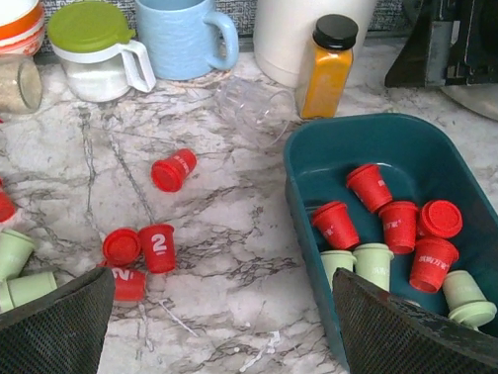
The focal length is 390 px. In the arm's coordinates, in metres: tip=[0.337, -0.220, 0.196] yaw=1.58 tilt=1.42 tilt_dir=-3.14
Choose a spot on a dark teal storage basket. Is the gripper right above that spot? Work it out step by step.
Dark teal storage basket: at (422, 167)
Spot straight below the gripper: (208, 373)
Gap right in the image ≈ 0.210 m
Gap up in the image ≈ 0.190 m
Image right, in the arm's axes = (cos(yaw), sin(yaw)) = (cos(1.58), sin(1.58)) = (-0.009, 1.000)
Image up, in the arm's axes = (-sin(yaw), cos(yaw)) = (-1.000, -0.009)
Move = gap right × image right + gap up × image up = 0.210 × (-0.009, 1.000) + 0.190 × (-1.000, -0.009) = (-0.192, 0.208) m
New position = tip + move = (0.337, -0.220) + (-0.192, 0.208) = (0.145, -0.012) m
Distance to move = √((-0.192)² + 0.208²) = 0.283 m
Lined up (within 0.02 m)? 0.283 ≥ 0.02, so no
